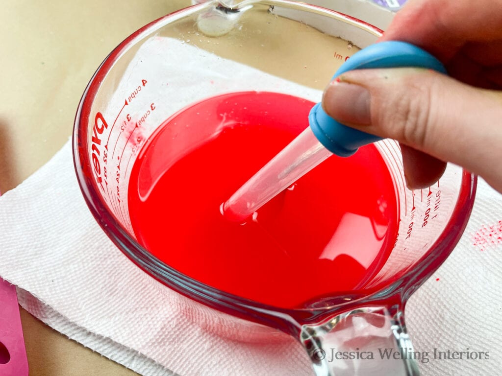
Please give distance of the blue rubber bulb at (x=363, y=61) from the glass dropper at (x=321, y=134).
3.3 centimeters.
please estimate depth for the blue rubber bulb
21.4 centimeters.
